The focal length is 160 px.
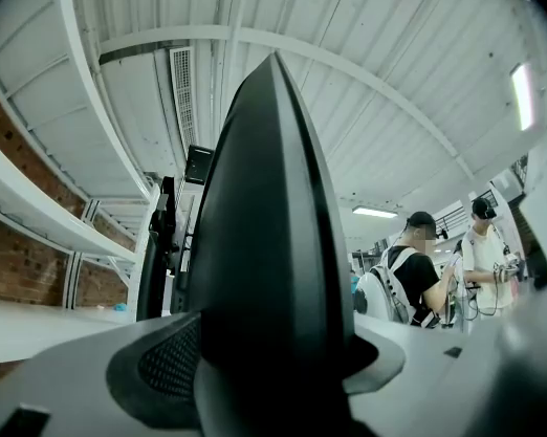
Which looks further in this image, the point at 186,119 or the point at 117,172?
the point at 186,119

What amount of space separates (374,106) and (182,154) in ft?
7.019

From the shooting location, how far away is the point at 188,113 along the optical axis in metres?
1.175

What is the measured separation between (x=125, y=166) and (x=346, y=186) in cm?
291.4

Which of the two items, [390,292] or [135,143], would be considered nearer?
[390,292]

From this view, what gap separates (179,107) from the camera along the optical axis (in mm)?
1068

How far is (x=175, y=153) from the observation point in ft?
4.932

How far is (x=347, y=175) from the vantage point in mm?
2432

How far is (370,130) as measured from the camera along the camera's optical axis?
5.464 feet

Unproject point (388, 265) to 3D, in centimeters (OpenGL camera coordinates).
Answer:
(72.3, -28.0, -85.5)

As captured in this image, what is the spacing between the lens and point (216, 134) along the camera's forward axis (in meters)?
1.661

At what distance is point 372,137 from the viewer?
1.761m

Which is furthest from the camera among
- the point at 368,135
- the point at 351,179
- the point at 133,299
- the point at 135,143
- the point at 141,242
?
the point at 351,179

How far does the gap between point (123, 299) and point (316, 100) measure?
9.976 ft

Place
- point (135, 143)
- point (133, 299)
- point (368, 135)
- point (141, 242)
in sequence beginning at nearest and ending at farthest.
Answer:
1. point (133, 299)
2. point (141, 242)
3. point (135, 143)
4. point (368, 135)

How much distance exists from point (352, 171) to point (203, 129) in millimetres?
2160

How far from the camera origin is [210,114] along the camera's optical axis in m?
1.423

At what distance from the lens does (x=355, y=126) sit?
5.367 feet

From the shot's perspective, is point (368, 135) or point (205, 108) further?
point (368, 135)

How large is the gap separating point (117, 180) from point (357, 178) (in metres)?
2.988

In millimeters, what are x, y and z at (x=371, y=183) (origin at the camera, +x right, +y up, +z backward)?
(1746, 635, -2603)

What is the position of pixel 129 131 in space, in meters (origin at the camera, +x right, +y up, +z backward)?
(-1.321, 0.860, -1.050)

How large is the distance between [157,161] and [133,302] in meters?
1.472
